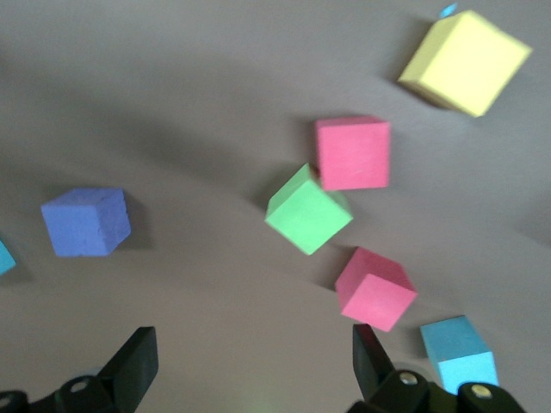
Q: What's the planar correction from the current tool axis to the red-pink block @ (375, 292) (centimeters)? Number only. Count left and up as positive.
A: -11.7, -5.1
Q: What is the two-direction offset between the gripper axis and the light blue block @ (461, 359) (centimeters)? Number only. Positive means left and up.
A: -22.3, -13.7
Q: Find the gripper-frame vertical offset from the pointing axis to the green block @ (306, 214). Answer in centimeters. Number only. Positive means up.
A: 3.4
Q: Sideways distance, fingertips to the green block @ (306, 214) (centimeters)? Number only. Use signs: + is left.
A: -4.1
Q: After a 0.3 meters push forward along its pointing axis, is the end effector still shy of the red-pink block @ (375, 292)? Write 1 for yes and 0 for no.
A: 0
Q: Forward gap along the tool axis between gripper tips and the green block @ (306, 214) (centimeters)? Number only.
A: 16.5
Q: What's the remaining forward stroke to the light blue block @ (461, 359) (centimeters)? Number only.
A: 19.6
